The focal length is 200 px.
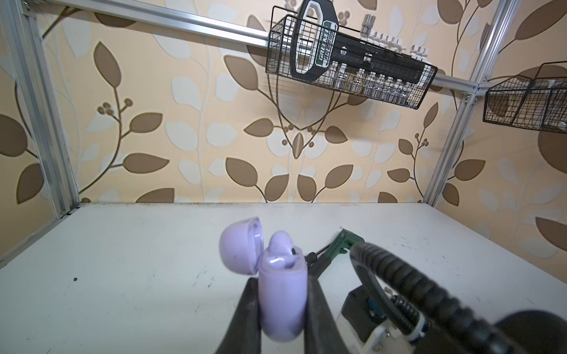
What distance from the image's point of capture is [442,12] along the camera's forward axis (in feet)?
1.92

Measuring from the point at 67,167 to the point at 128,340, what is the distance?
0.46 metres

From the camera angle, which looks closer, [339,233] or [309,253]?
[309,253]

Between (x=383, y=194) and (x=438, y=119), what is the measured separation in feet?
1.02

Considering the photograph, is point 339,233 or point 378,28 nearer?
point 339,233

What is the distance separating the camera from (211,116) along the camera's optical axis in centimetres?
53.0

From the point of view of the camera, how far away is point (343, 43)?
1.289 ft

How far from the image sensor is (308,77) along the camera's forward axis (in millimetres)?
408

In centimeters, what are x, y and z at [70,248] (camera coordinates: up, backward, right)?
(-12.4, -36.3, -39.1)

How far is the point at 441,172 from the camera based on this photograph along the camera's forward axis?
769mm

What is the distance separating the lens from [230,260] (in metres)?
0.08

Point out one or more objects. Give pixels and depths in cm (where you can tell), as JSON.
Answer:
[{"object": "green-and-white label", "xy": [322, 46], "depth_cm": 38.8}, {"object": "open lilac charging case", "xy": [283, 306], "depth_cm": 7.2}, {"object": "wire basket", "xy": [276, 43]}, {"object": "black socket holder", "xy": [383, 61], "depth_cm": 42.0}]

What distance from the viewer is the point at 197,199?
593mm

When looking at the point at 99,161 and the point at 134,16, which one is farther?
the point at 99,161

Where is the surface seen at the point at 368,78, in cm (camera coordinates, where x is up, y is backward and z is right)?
(20.0, -43.1, 18.7)

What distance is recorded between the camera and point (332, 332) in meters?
0.07

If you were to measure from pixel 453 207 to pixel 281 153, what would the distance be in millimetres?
692

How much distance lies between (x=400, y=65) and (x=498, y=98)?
44.6 cm
